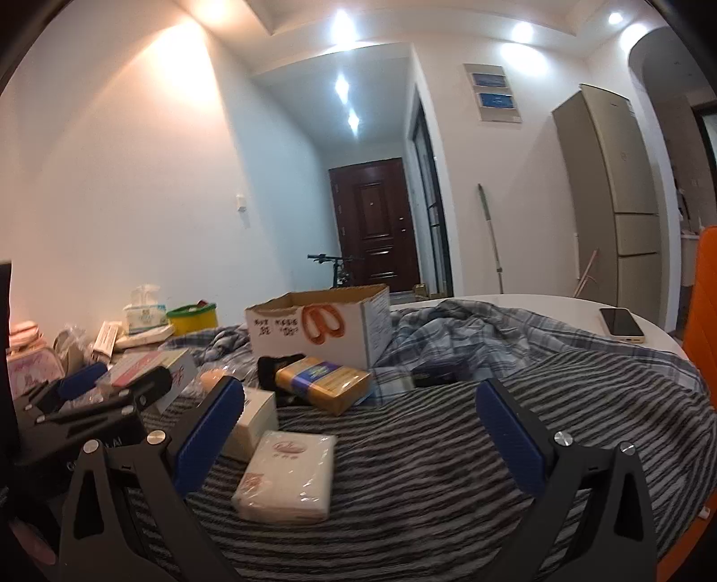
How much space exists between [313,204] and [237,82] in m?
1.833

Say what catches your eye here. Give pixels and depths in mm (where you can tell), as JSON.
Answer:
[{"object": "white wrapped packet", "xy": [289, 477], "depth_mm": 137}, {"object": "white bench", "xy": [560, 309], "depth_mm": 452}, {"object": "phone", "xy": [622, 323]}]

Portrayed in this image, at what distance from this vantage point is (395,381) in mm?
323

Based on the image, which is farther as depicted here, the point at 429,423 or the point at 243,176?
the point at 243,176

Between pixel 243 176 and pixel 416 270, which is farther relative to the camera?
pixel 416 270

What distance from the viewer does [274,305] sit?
482 millimetres

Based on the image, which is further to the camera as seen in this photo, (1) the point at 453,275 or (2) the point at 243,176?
(1) the point at 453,275

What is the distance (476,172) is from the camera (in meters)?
1.499

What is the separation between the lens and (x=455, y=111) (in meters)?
1.420

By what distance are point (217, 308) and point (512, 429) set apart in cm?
132.9

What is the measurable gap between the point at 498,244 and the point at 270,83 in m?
2.195

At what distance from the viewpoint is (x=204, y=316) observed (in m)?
0.603

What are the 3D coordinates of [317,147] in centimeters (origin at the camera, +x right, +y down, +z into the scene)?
(-59.2, -224.7, 360.7)

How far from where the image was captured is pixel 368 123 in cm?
305.6

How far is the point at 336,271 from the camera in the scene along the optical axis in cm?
244.2

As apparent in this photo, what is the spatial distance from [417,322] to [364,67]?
234.2 cm

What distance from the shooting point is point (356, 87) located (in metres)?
2.090

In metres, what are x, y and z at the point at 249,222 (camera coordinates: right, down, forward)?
(-0.676, -0.482, 1.592)
